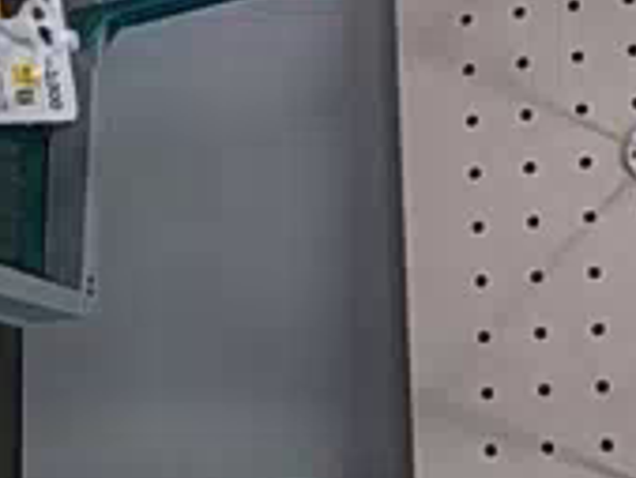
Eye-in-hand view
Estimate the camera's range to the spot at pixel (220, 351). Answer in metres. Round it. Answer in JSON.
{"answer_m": 0.50}

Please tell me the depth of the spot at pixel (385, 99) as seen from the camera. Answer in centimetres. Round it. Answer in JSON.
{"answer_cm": 49}

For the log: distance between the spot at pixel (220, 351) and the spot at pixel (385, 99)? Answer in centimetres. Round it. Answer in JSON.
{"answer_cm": 18}

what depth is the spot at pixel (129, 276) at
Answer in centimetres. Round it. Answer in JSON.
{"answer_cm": 52}

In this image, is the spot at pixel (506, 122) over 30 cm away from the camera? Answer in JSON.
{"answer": true}

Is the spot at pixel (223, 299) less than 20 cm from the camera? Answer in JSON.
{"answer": false}

